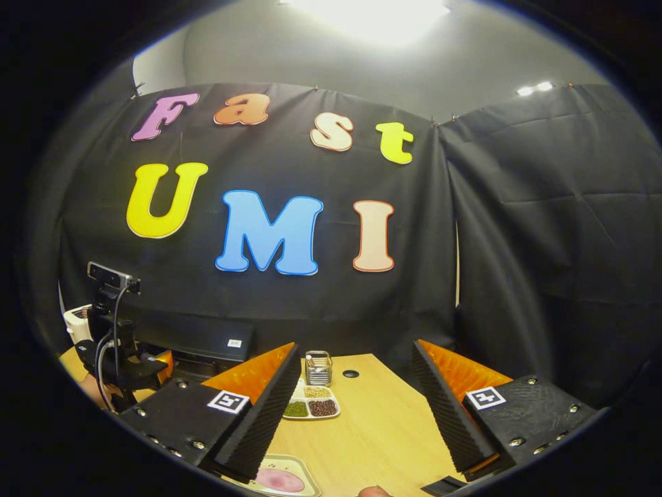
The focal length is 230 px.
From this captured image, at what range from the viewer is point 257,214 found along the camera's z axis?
0.687 meters

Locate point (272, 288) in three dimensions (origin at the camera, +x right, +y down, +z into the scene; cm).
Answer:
(-19.2, 14.3, 68.2)

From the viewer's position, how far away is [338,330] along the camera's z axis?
72.5 centimetres

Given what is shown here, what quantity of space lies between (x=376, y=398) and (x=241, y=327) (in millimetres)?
424

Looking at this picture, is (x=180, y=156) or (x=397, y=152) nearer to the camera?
(x=180, y=156)

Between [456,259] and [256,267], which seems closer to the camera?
[256,267]

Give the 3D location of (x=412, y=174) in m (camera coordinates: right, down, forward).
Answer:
(0.359, -0.385, 0.895)

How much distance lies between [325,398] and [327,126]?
42.44 inches

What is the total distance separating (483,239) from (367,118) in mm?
826

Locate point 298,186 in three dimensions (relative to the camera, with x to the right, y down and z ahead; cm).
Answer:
(-11.5, -24.7, 73.8)

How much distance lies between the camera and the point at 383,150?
870mm

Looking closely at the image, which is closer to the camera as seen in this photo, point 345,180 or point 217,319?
point 217,319

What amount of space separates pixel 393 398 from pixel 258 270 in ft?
1.925

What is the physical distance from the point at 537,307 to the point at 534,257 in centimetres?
21.6

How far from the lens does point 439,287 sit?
0.827 metres

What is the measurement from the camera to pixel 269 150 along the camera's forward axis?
28.19 inches

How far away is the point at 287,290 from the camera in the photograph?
696 millimetres

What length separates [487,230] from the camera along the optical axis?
2.425ft

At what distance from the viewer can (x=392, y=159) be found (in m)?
0.874

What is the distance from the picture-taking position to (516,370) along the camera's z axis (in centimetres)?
48.8

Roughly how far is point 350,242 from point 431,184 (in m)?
0.515
